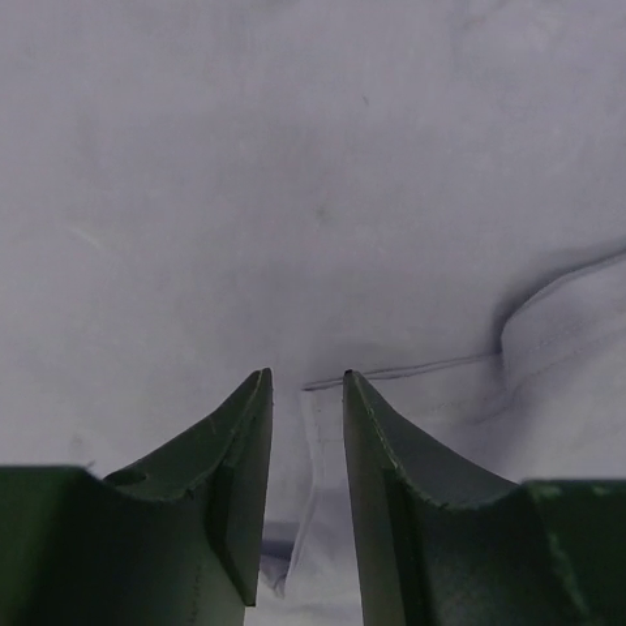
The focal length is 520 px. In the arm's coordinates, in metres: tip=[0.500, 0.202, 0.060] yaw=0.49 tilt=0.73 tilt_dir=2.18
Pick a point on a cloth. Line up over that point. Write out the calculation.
Cloth: pixel (596, 390)
Spot straight below the gripper: (317, 355)
Gap right in the picture ≈ 0.098 m
Gap up in the picture ≈ -0.010 m
Picture right, in the arm's axes = (cos(yaw), sin(yaw)) = (cos(0.49), sin(0.49)) = (0.882, 0.471)
Picture up, in the arm's axes = (-sin(yaw), cos(yaw)) = (-0.471, 0.882)
Move = gap right × picture right + gap up × picture up = 0.098 × (0.882, 0.471) + (-0.010) × (-0.471, 0.882) = (0.091, 0.037) m
Goal = tip + move = (0.500, 0.202) + (0.091, 0.037) = (0.591, 0.239) m
Distance to move = √(0.091² + 0.037²) = 0.098 m
Lined up before moving (within 0.02 m)? 0.098 ≥ 0.02, so no
